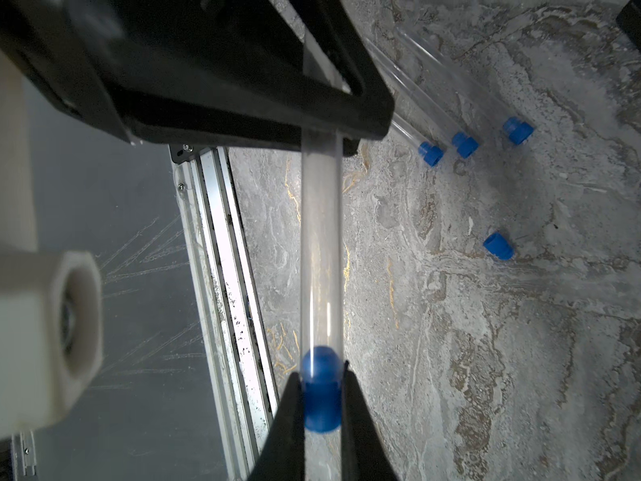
[INFO] distance camera to the surface at (308, 273) (cm): 9.2
[INFO] nearest pick (the surface at (192, 168), the surface at (389, 163)): surface at (389, 163)
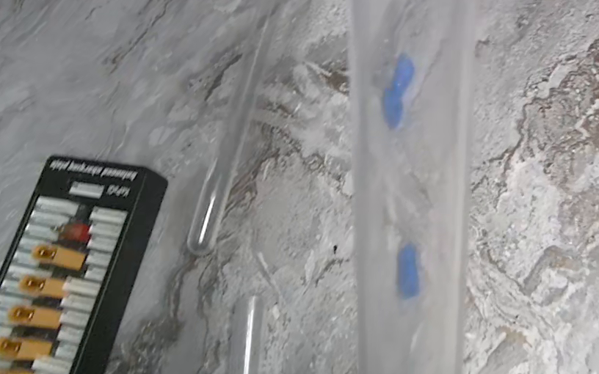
[INFO] distance camera to the surface at (578, 97) (cm): 22.4
[INFO] nearest pick (the surface at (243, 347), the surface at (563, 138)): surface at (563, 138)
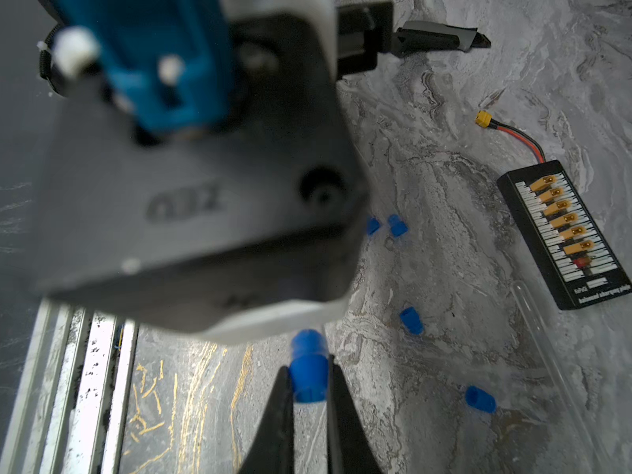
[INFO] distance camera to the surface at (423, 369) (cm): 24.7
[INFO] nearest pick (the surface at (603, 275), the surface at (399, 33)): surface at (603, 275)
